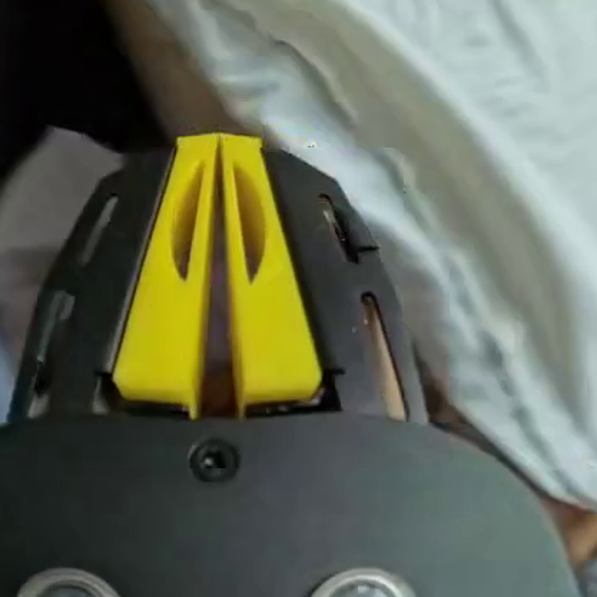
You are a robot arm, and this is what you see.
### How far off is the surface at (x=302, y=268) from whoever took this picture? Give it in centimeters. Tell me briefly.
The camera depth at the surface at (x=302, y=268) is 8.2cm.

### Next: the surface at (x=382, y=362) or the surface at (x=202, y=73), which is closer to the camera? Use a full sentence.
From the camera's viewpoint, the closer of the surface at (x=382, y=362) and the surface at (x=202, y=73) is the surface at (x=382, y=362).

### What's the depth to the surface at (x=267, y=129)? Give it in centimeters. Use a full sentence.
Looking through the camera, the surface at (x=267, y=129) is about 21.5cm away.

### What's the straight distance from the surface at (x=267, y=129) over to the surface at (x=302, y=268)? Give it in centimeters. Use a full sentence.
A string stretched from the surface at (x=267, y=129) to the surface at (x=302, y=268) would measure 16.1cm.

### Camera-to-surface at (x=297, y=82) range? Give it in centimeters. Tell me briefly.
The camera depth at the surface at (x=297, y=82) is 21.6cm.

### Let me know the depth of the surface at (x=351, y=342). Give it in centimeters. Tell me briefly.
Measured from the camera, the surface at (x=351, y=342) is 7.5cm away.

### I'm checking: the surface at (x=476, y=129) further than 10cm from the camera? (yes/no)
yes

